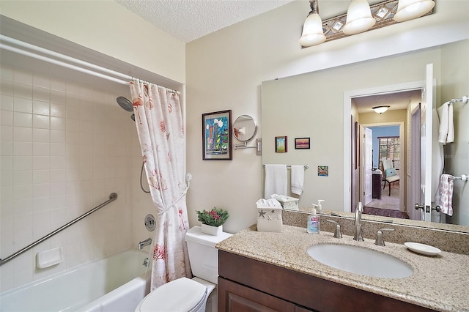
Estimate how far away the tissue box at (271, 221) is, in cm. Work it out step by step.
Edges: (256, 220), (282, 220)
Actual size ≈ 16.7 cm
Size in pixels = 282 - 256 = 26 px
Focal length ≈ 210 px
Distance = focal length · actual size / size in pixels = 210 · 16.7 / 26 = 134.9 cm
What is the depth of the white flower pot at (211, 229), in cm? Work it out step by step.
Edges: (201, 229), (222, 230)
Actual size ≈ 17.4 cm
Size in pixels = √((222 - 201)² + (230 - 229)²) = 21 px
Distance = focal length · actual size / size in pixels = 210 · 17.4 / 21 = 174.0 cm
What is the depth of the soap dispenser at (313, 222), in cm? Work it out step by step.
Edges: (313, 207), (313, 234)
Actual size ≈ 17.0 cm
Size in pixels = 234 - 207 = 27 px
Distance = focal length · actual size / size in pixels = 210 · 17.0 / 27 = 132.2 cm
